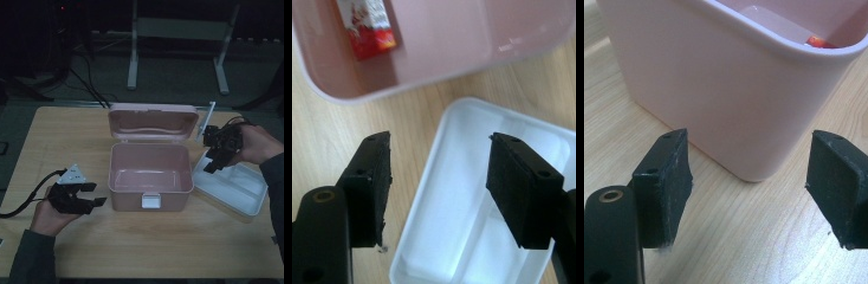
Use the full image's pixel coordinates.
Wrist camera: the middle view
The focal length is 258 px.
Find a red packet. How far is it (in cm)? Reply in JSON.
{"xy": [367, 26], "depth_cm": 23.4}
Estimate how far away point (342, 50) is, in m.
0.23
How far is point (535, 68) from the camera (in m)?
0.27
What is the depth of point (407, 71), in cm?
26.6
